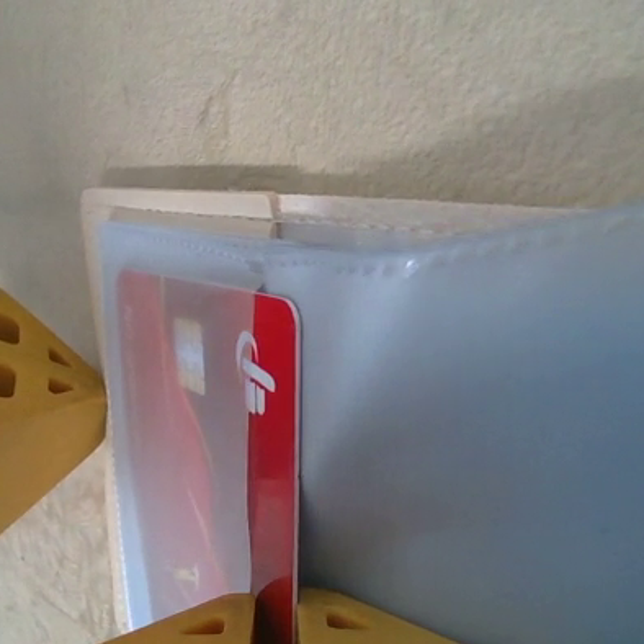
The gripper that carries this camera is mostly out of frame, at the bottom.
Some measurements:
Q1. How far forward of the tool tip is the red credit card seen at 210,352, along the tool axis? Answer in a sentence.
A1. The forward offset of the red credit card seen at 210,352 from the gripper's fingertips along the tool axis is 23 millimetres.

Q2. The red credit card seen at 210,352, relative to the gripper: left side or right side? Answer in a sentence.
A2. The side of the gripper that the red credit card seen at 210,352 is on is the left.

